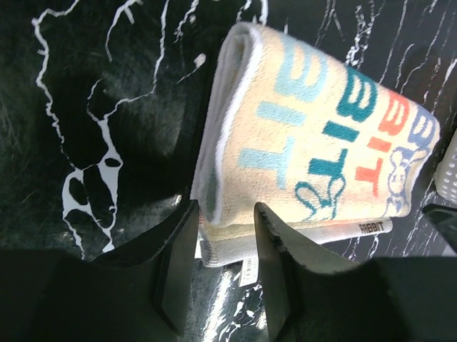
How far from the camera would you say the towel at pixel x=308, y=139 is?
18cm
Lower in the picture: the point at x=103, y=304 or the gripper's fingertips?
the point at x=103, y=304
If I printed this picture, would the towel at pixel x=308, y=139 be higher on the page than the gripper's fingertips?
yes
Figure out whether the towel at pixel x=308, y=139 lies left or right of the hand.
right
